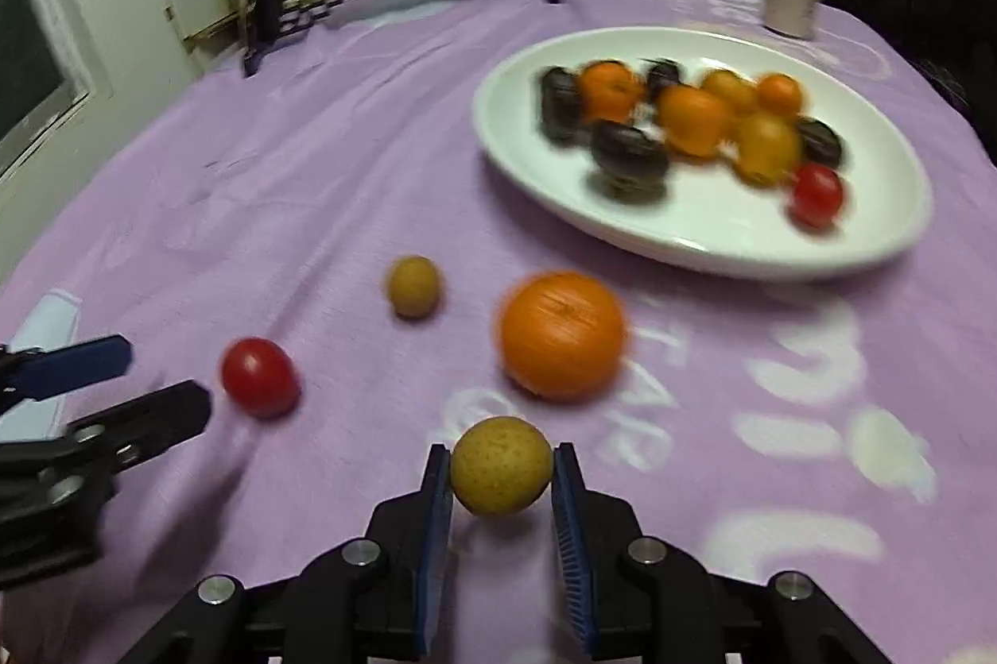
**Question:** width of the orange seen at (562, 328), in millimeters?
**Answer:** 41 millimeters

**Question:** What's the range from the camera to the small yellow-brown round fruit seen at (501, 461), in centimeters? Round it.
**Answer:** 11 centimeters

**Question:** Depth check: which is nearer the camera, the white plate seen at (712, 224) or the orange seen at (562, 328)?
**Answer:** the orange

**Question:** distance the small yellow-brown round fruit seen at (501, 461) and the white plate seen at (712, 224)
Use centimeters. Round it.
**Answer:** 16 centimeters

